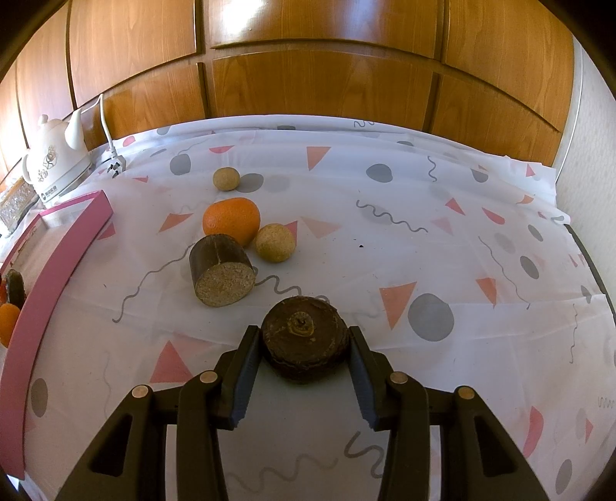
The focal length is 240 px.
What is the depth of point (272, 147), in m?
0.229
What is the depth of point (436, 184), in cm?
22.7
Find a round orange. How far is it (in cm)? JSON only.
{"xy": [236, 218], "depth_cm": 14.7}
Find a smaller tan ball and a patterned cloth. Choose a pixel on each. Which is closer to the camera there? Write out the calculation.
Smaller tan ball: pixel (274, 242), depth: about 14.7 cm
Patterned cloth: pixel (439, 246), depth: about 17.0 cm
Compare the depths: 14.7 < 17.0
Closer to the camera: smaller tan ball
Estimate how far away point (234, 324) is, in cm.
12.5
